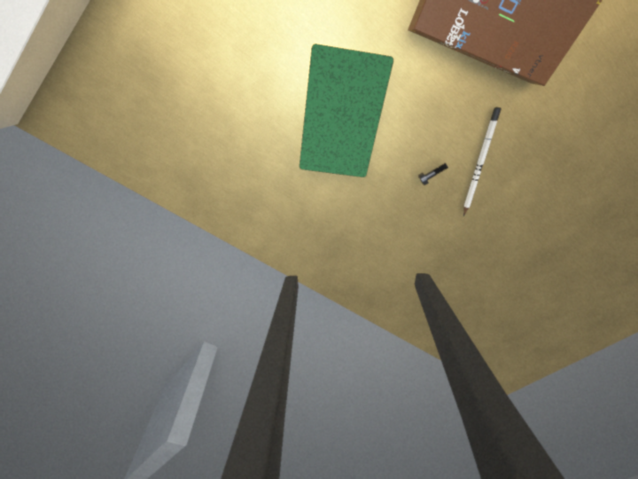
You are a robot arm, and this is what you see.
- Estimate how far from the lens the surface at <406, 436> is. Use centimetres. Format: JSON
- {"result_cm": 230.1}
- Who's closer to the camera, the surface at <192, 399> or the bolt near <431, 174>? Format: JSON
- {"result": "bolt near <431, 174>"}
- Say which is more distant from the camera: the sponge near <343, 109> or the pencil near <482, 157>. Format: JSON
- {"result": "pencil"}
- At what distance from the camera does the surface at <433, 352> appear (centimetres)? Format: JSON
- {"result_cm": 53.4}
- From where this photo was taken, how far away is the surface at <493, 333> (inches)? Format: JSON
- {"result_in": 19.9}
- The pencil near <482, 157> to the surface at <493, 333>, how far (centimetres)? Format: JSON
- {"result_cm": 33.2}
